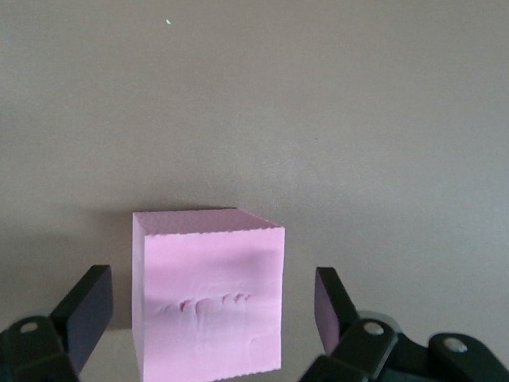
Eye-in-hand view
- lateral/vertical alignment correction for the pink block at (208, 292)
- 1mm left, 3mm up
